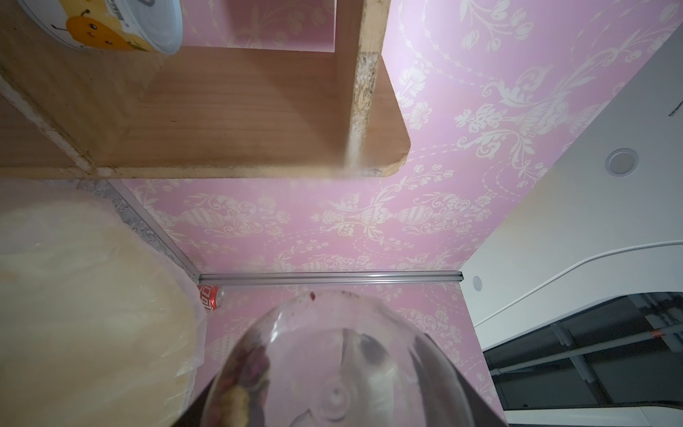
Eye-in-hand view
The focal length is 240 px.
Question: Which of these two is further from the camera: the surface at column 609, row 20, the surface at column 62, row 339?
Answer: The surface at column 609, row 20.

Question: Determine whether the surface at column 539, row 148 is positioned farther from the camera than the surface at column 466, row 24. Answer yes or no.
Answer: Yes.

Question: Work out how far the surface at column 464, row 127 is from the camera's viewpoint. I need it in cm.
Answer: 46.2 centimeters.

